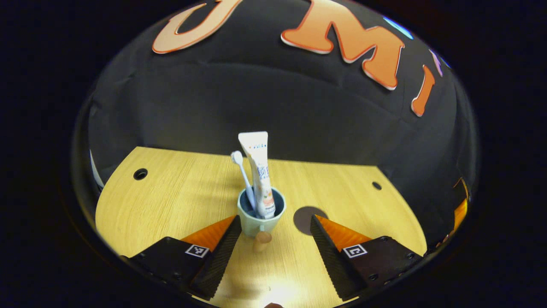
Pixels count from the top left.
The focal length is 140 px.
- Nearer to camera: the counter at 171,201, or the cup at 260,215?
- The cup.
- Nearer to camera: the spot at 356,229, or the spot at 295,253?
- The spot at 295,253.
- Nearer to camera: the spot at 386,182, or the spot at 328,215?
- The spot at 328,215.
